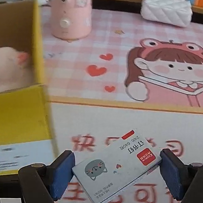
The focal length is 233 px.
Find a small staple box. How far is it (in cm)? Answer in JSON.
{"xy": [118, 168], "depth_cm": 13.4}
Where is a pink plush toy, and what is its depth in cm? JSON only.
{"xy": [2, 73], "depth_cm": 21.6}
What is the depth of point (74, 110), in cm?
31.1
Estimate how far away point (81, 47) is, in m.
0.435
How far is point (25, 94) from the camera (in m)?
0.163
